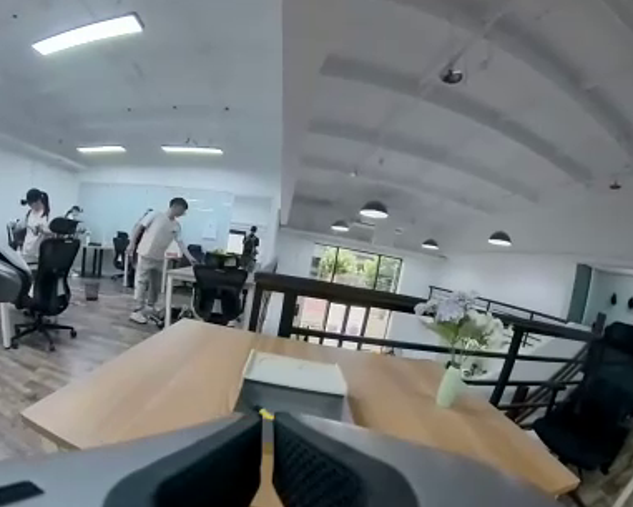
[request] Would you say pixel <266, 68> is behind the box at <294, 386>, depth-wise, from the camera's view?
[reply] yes
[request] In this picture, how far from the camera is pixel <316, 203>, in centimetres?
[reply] Looks like 615 centimetres.
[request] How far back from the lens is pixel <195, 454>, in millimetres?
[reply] The depth is 55 millimetres.
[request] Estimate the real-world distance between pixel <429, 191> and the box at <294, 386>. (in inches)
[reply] About 258 inches.
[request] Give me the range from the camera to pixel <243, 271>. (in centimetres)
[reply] Its depth is about 230 centimetres.
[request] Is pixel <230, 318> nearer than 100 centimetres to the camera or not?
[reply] no
